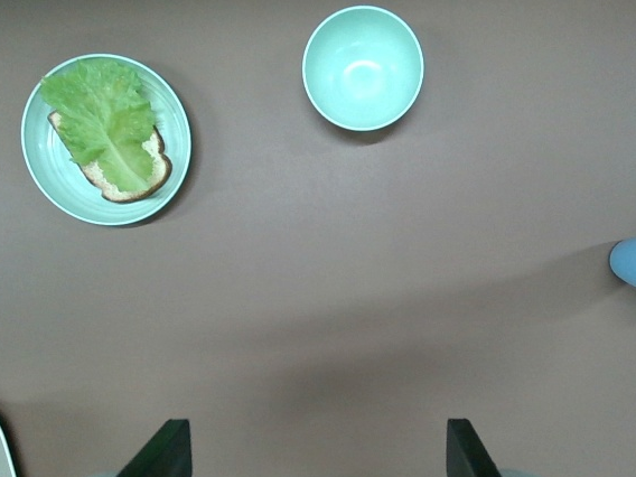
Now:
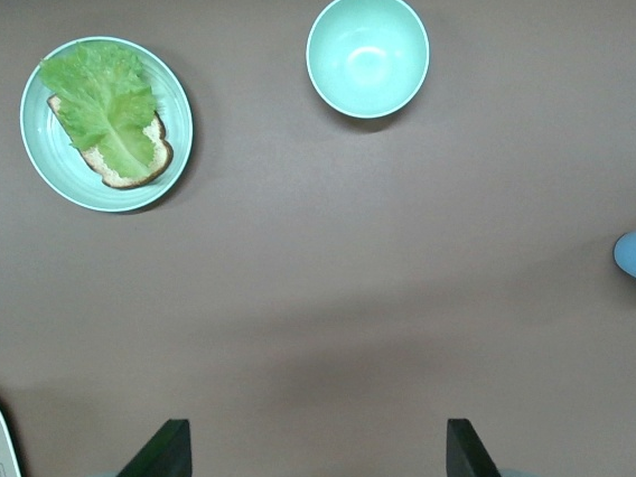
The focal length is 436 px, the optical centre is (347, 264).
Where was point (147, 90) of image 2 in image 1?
[146, 105]
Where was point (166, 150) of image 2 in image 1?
[165, 164]
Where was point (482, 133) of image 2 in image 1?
[477, 144]
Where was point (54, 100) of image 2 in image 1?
[54, 116]
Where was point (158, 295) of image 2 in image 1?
[157, 307]
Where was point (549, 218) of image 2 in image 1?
[545, 228]
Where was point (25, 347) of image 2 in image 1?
[25, 361]
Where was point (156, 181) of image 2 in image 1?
[155, 195]
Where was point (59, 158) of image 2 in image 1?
[60, 173]
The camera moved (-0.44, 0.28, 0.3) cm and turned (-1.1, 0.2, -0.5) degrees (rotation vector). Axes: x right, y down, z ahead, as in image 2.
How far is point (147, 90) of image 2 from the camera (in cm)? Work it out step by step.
Match in image 1: (146, 105)
Lens distortion: small
Without the rotation = (146, 105) rotated by (1.1, -0.2, 0.5) degrees = (144, 93)
Shift in x = 144 - 147 = -3 px, too small to triangulate
Depth by eye ≈ 49.9 cm
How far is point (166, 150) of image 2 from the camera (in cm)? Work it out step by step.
Match in image 1: (165, 164)
Lens distortion: small
Without the rotation = (165, 164) rotated by (1.1, -0.2, 0.5) degrees = (163, 153)
Shift in x = 163 - 166 = -3 px, too small to triangulate
Depth by eye ≈ 51.8 cm
